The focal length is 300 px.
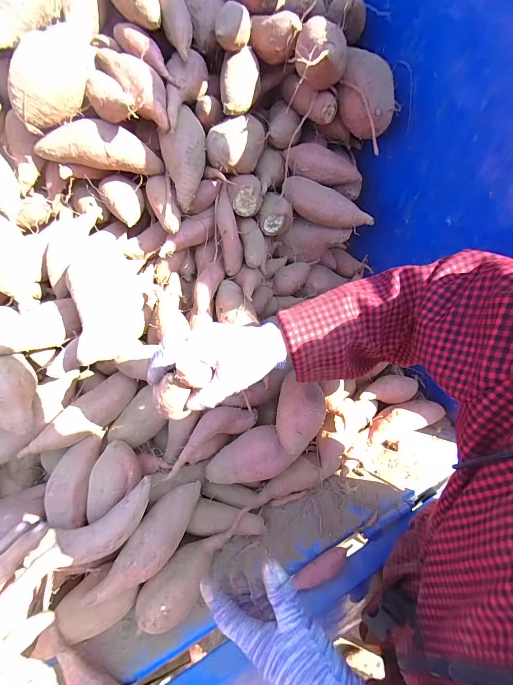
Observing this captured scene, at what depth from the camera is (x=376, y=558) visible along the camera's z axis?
0.468 meters

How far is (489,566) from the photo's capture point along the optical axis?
0.207 meters

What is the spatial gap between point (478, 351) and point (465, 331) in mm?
27

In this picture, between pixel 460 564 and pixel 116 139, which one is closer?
pixel 460 564

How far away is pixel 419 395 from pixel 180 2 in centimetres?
77.0

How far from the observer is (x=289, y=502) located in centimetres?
51.3

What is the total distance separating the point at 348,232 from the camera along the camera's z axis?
0.567m

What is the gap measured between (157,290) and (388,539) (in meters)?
0.566

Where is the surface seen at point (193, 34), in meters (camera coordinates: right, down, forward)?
(-0.093, -0.464, 0.496)

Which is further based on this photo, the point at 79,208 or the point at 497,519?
the point at 79,208

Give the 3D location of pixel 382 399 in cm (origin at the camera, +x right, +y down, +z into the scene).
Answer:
(25.5, 11.8, 59.8)

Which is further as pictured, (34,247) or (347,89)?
(34,247)

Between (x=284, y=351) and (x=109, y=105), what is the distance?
40.8 cm

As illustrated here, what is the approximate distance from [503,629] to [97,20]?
2.709 feet

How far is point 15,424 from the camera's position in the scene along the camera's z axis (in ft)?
1.410

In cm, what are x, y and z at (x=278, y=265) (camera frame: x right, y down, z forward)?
(4.8, -15.6, 64.7)

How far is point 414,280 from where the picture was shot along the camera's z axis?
1.127 feet

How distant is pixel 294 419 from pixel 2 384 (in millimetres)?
405

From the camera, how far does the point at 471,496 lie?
0.247 metres

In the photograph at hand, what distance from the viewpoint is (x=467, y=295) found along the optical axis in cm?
29.1

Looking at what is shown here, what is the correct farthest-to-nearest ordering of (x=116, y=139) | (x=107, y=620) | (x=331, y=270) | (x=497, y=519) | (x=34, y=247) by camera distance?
(x=331, y=270)
(x=34, y=247)
(x=116, y=139)
(x=107, y=620)
(x=497, y=519)

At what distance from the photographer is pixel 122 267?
56.9 cm

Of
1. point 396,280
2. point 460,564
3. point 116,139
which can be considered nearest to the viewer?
point 460,564
